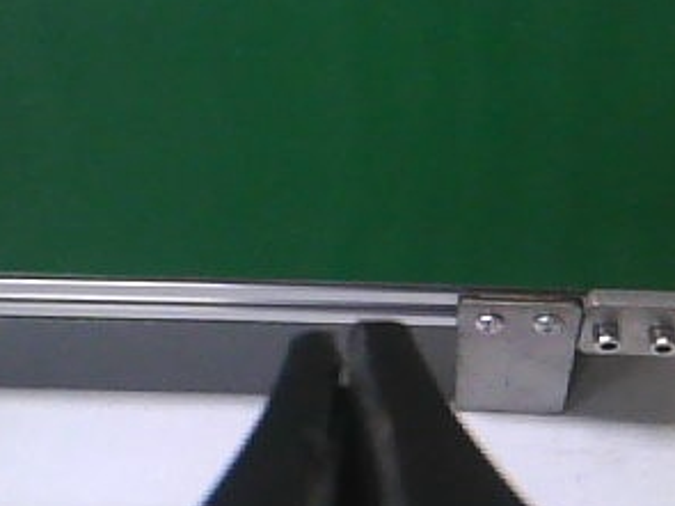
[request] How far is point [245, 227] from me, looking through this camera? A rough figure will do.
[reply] 317 mm.
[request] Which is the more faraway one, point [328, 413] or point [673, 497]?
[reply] Point [673, 497].
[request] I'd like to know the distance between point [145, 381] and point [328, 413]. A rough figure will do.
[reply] 277 mm.
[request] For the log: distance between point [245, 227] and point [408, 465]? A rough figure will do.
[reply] 233 mm.
